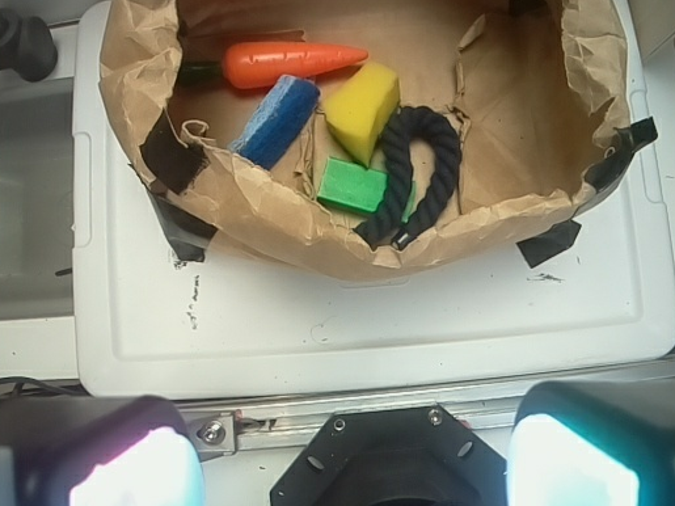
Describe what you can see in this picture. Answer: An open brown paper bag, held with black tape on a white plastic lid, contains a toy-like orange carrot, a blue sponge, a yellow block, a green block and a looped piece of black rope, with parts of a gripper visible at the bottom edge.
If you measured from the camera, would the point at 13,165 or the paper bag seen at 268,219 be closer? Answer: The paper bag seen at 268,219 is closest.
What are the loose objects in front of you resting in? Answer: They are resting in an open, crumpled brown paper bag on a white plastic surface.
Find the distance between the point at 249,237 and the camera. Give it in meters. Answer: Roughly 0.19 meters from the viewpoint.
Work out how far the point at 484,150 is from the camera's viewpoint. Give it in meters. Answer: Somewhere near 0.30 meters.
